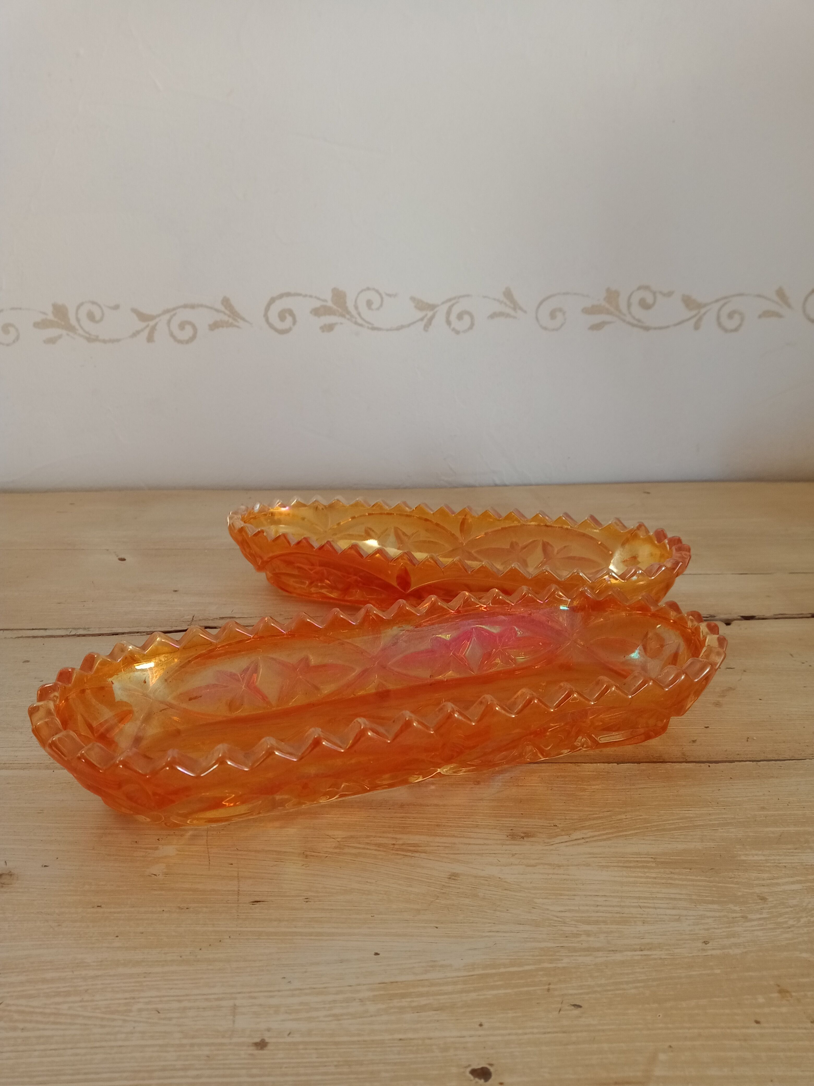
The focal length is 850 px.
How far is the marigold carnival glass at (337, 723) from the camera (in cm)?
28.5
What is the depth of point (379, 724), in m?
0.268
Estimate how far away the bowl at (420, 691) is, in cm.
28.5
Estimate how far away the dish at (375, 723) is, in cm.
28.5
